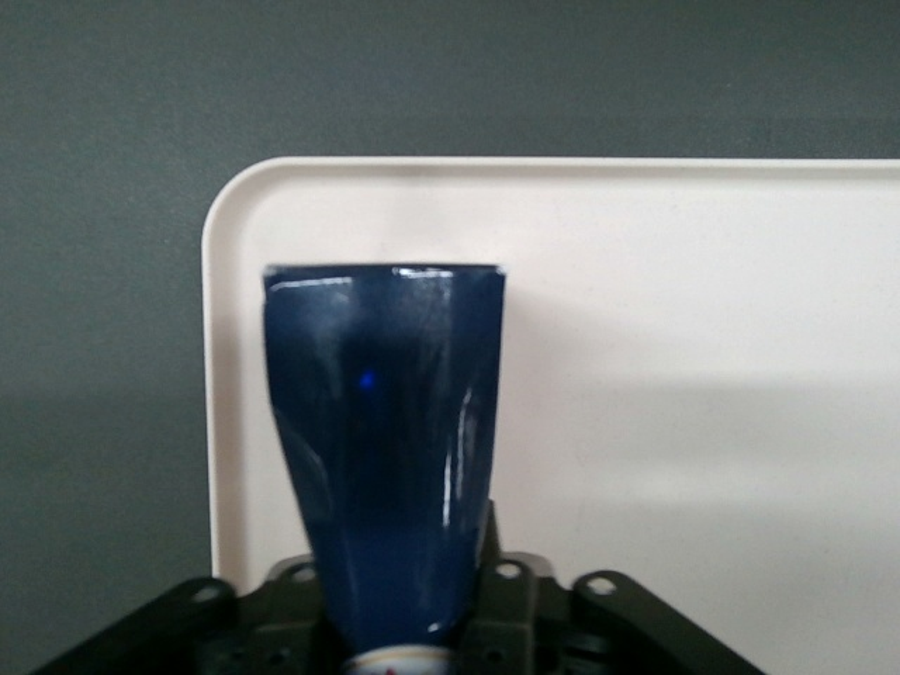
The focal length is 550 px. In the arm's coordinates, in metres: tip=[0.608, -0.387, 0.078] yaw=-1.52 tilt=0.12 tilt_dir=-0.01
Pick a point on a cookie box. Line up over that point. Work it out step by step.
Cookie box: at (387, 466)
Spot straight below the gripper: (413, 519)
Error right in the image: about 0.000 m
Error up in the image: about 0.031 m
Image right, in the arm's axes = (cos(yaw), sin(yaw)) = (cos(-1.52), sin(-1.52)) = (0.051, -0.999)
Image up, in the arm's axes = (-sin(yaw), cos(yaw)) = (0.999, 0.051)
Move = error right * image right + error up * image up = 0.000 * (0.051, -0.999) + 0.031 * (0.999, 0.051) = (0.031, 0.002) m
Goal = tip + move = (0.608, -0.387) + (0.031, 0.002) = (0.639, -0.385) m
Distance to move = sqrt(0.031^2 + 0.002^2) = 0.031 m
Lined up before the move (within 0.02 m)? 0.031 >= 0.02, so no
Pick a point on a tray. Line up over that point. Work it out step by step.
Tray: at (675, 366)
Spot straight below the gripper: (413, 519)
Error right in the image: about 0.101 m
Error up in the image: about 0.040 m
Image right, in the arm's axes = (cos(yaw), sin(yaw)) = (cos(-1.52), sin(-1.52)) = (0.051, -0.999)
Image up, in the arm's axes = (-sin(yaw), cos(yaw)) = (0.999, 0.051)
Move = error right * image right + error up * image up = 0.101 * (0.051, -0.999) + 0.040 * (0.999, 0.051) = (0.045, -0.099) m
Goal = tip + move = (0.608, -0.387) + (0.045, -0.099) = (0.653, -0.486) m
Distance to move = sqrt(0.045^2 + (-0.099)^2) = 0.109 m
Lined up before the move (within 0.02 m)? 0.109 >= 0.02, so no
